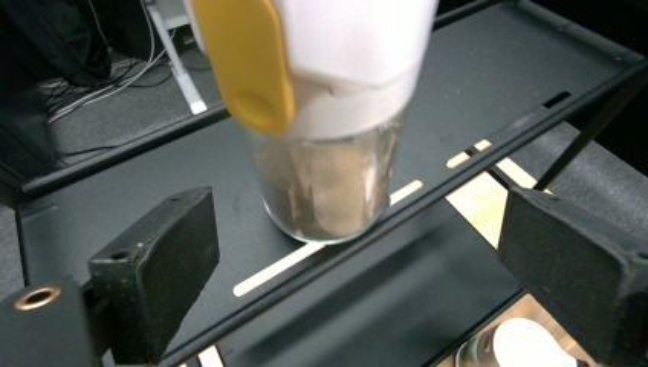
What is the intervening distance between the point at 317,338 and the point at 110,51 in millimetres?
2242

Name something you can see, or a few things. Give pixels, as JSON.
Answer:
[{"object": "jar", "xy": [329, 184]}]

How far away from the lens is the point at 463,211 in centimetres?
52.0

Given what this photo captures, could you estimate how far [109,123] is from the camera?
1637 millimetres

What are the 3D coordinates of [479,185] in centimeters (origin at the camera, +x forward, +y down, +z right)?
(54.8, 0.5, 26.0)

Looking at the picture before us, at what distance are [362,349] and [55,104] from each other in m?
2.057

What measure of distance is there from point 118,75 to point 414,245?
2.013 metres

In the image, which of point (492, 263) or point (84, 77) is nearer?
point (492, 263)

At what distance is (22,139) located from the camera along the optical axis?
1.369 metres

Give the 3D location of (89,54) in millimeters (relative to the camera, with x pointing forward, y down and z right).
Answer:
(1801, -706, -1280)

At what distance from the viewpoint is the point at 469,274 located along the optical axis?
462 millimetres

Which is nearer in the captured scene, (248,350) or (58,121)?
(248,350)

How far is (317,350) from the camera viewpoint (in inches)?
15.97

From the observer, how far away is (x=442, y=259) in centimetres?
47.5

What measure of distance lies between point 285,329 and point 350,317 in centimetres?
8.6

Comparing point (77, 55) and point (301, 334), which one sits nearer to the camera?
point (301, 334)

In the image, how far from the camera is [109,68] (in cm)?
186.7

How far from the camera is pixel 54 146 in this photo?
1.553 metres
